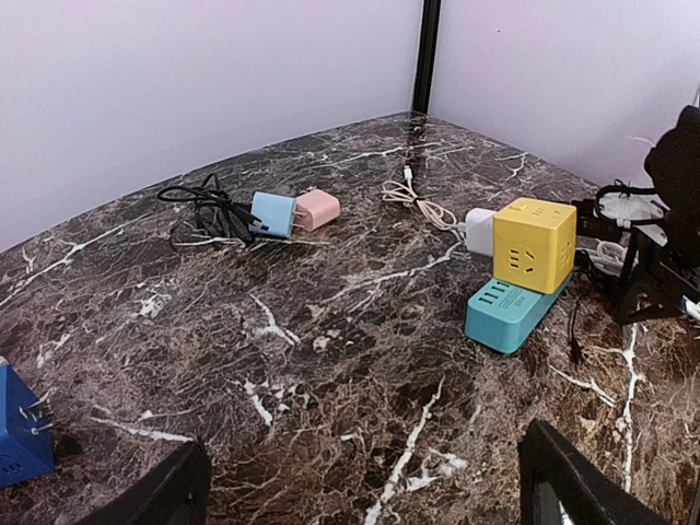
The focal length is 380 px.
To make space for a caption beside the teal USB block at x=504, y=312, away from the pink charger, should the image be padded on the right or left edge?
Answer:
right
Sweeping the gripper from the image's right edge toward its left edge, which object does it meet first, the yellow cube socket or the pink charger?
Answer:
the yellow cube socket
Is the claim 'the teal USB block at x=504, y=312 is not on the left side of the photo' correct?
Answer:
yes
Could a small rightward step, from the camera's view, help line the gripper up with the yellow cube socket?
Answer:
yes
